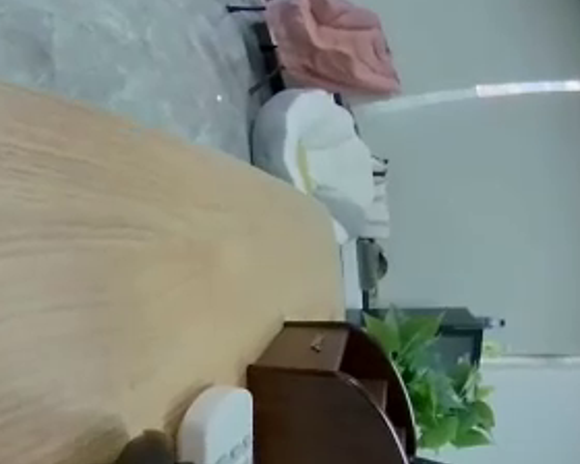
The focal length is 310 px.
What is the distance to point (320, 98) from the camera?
6.070 feet

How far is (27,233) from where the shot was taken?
2.76 inches

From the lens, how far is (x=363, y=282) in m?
2.300

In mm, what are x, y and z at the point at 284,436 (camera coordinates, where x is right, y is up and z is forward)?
(7, -134, 193)

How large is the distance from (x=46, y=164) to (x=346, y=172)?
6.802 ft

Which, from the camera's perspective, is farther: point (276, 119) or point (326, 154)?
point (326, 154)

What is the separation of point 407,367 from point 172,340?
0.479 m

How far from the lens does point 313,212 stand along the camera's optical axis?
489 millimetres

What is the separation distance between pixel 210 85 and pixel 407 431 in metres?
1.435

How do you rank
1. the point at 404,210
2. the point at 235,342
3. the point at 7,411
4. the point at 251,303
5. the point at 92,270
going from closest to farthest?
the point at 7,411 → the point at 92,270 → the point at 235,342 → the point at 251,303 → the point at 404,210

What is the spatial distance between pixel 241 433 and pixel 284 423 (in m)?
0.066

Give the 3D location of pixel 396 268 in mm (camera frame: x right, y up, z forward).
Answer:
(741, -227, 2348)

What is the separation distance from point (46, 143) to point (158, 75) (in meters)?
1.084

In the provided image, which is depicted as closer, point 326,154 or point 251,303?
point 251,303

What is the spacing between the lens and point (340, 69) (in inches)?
74.66

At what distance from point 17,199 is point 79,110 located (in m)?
0.047

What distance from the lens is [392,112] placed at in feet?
7.930

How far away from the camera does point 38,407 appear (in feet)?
0.196

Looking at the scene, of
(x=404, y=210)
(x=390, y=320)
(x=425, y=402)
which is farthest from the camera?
(x=404, y=210)

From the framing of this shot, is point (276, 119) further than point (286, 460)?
Yes

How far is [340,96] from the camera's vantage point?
2356mm

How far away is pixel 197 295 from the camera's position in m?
0.154

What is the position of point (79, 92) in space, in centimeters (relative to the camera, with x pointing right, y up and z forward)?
(-45.0, 36.5, 63.2)
